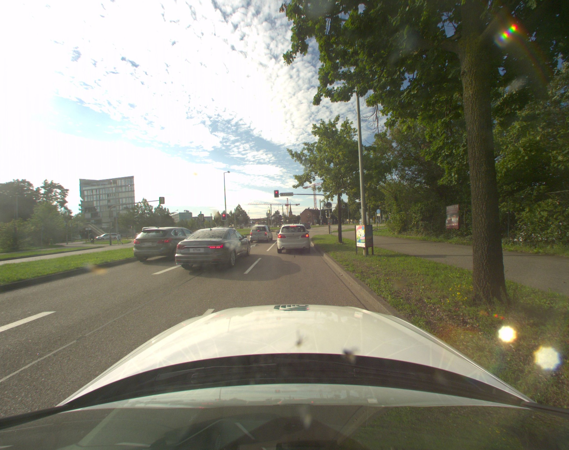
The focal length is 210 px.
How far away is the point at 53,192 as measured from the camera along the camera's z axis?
52998 mm

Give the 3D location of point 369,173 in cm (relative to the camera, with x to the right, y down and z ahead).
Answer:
(490, -301, 1289)

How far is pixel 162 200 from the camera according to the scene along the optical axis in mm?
29864

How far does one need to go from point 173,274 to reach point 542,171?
13.1 m

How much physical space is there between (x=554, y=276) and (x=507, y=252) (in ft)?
10.7

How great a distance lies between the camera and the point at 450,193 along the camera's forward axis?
39.6 ft

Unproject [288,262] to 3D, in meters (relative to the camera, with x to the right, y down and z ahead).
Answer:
(0.01, 1.55, 8.53)

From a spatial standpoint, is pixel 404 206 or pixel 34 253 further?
pixel 34 253

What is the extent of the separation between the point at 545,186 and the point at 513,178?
109cm

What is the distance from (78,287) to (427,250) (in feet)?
38.8

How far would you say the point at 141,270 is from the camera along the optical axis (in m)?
7.69

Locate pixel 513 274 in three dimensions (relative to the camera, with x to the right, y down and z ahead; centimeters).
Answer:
(498, 111, 471)

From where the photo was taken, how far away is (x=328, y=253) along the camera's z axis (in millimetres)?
9713

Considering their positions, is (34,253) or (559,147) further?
(34,253)

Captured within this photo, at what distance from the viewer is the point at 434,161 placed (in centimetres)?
620

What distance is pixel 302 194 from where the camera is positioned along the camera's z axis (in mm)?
28826

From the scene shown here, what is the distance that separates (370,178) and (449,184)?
4907 millimetres

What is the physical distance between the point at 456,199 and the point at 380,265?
7857mm

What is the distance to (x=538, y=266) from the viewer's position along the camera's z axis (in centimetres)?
518

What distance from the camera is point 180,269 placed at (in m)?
6.93

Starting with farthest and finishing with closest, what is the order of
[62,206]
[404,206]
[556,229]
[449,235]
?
[62,206]
[404,206]
[449,235]
[556,229]

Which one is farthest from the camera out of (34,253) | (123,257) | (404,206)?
(34,253)

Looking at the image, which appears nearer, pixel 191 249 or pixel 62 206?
pixel 191 249
